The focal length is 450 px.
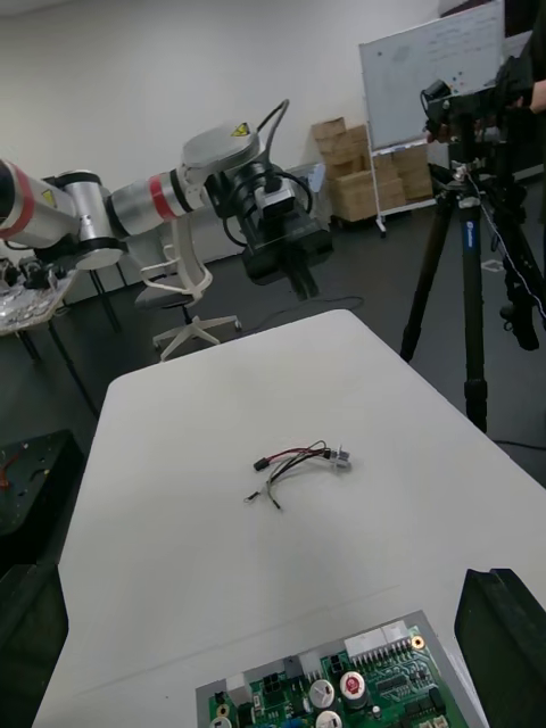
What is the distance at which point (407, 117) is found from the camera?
3853 mm

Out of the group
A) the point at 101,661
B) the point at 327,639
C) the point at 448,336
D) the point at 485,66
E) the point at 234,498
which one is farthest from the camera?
the point at 485,66

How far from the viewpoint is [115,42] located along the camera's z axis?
12.846 ft

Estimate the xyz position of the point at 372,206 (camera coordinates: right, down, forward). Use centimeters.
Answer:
(104.7, -157.5, 441.6)

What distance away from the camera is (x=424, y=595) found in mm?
523

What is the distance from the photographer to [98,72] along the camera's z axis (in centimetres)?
399.3

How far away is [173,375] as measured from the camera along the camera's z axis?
1228 mm

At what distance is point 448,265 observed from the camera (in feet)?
10.58

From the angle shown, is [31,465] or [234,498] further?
[31,465]

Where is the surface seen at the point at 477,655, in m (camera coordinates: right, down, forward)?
(0.043, 0.060, 0.091)

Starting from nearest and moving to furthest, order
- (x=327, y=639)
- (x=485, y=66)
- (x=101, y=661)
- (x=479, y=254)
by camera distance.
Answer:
(x=327, y=639)
(x=101, y=661)
(x=479, y=254)
(x=485, y=66)

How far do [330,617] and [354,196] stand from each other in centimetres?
437.1

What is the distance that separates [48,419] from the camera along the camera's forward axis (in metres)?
2.72

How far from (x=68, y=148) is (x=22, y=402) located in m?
2.60

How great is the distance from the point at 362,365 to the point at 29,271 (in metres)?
2.96

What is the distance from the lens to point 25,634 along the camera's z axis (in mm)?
82

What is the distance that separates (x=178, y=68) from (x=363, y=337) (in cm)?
406.8

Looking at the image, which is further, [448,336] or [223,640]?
[448,336]

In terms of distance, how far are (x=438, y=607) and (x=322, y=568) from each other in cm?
14.9

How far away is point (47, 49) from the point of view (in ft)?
12.70

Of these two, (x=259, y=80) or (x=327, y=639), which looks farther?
(x=259, y=80)

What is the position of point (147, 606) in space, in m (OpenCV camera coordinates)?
(-0.163, 0.331, 0.608)

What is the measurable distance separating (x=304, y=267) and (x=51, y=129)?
459.6 cm
